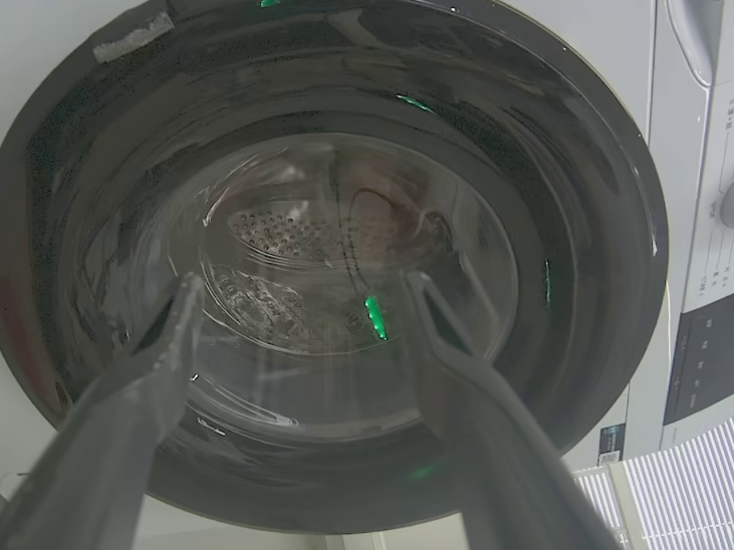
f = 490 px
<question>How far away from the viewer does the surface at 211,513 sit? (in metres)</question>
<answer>0.463 metres</answer>
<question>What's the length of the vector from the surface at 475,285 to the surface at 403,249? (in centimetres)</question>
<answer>6.6 centimetres</answer>
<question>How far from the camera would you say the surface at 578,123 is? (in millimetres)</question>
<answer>311 millimetres</answer>
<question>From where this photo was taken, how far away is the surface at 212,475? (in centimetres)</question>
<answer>46.0 centimetres</answer>
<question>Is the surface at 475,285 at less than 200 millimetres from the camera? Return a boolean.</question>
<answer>false</answer>
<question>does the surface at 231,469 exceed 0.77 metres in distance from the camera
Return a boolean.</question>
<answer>false</answer>
